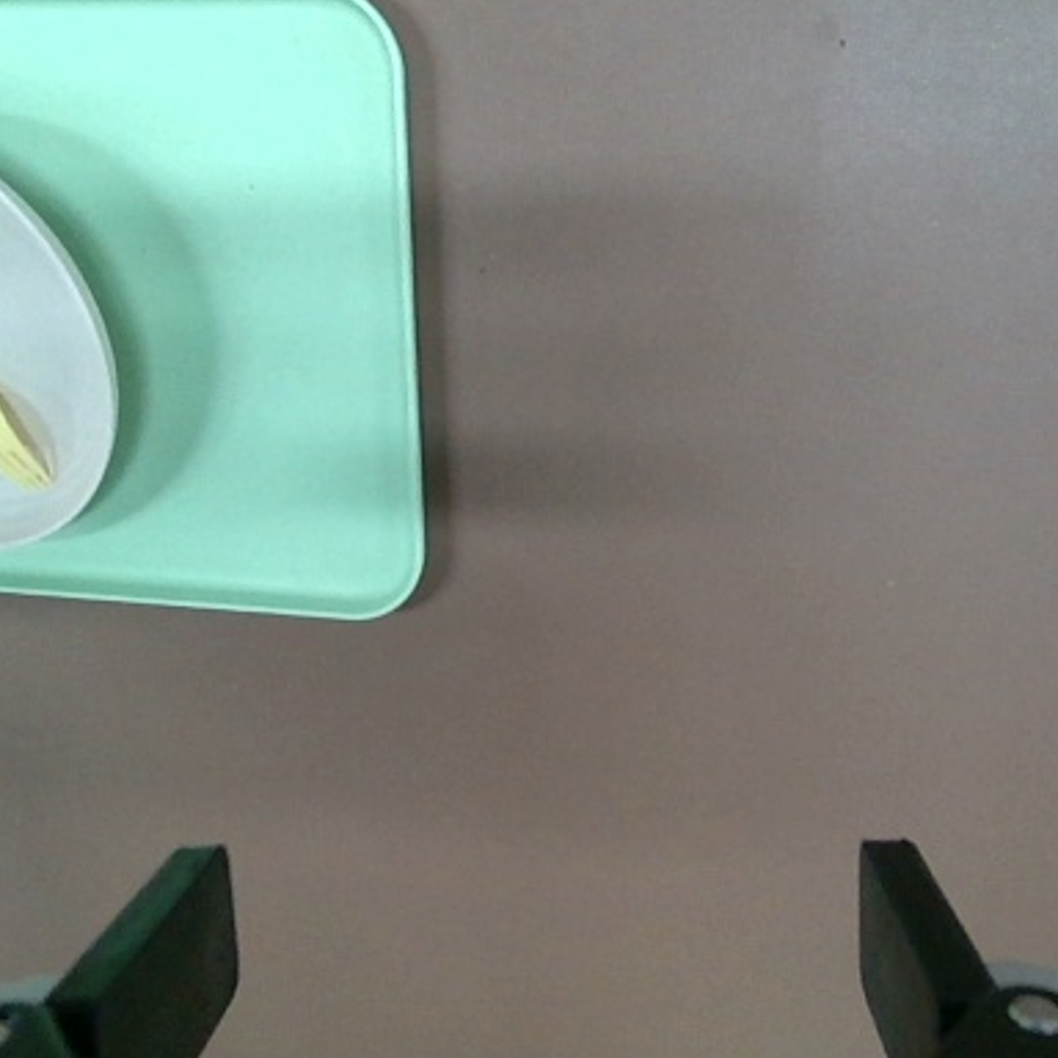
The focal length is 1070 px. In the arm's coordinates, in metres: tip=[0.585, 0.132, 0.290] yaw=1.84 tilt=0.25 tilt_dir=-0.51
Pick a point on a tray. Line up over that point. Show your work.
Tray: pixel (282, 224)
Spot straight below the gripper: (707, 415)
Gap right in the picture ≈ -0.174 m
Gap up in the picture ≈ 0.078 m
Picture right, in the arm's axes = (cos(yaw), sin(yaw)) = (cos(1.84), sin(1.84)) = (-0.266, 0.964)
Picture up, in the arm's axes = (-sin(yaw), cos(yaw)) = (-0.964, -0.266)
Move = gap right * picture right + gap up * picture up = -0.174 * (-0.266, 0.964) + 0.078 * (-0.964, -0.266) = (-0.029, -0.188) m
Target = tip + move = (0.585, 0.132) + (-0.029, -0.188) = (0.556, -0.056) m
Distance to move = sqrt((-0.029)^2 + (-0.188)^2) = 0.190 m
Lined up before the move (within 0.02 m)? 0.190 >= 0.02, so no
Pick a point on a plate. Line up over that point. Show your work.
Plate: pixel (34, 332)
Spot straight below the gripper: (707, 415)
Gap right in the picture ≈ -0.296 m
Gap up in the picture ≈ 0.034 m
Picture right, in the arm's axes = (cos(yaw), sin(yaw)) = (cos(1.84), sin(1.84)) = (-0.266, 0.964)
Picture up, in the arm's axes = (-sin(yaw), cos(yaw)) = (-0.964, -0.266)
Move = gap right * picture right + gap up * picture up = -0.296 * (-0.266, 0.964) + 0.034 * (-0.964, -0.266) = (0.046, -0.294) m
Target = tip + move = (0.585, 0.132) + (0.046, -0.294) = (0.631, -0.162) m
Distance to move = sqrt(0.046^2 + (-0.294)^2) = 0.298 m
Lined up before the move (within 0.02 m)? 0.298 >= 0.02, so no
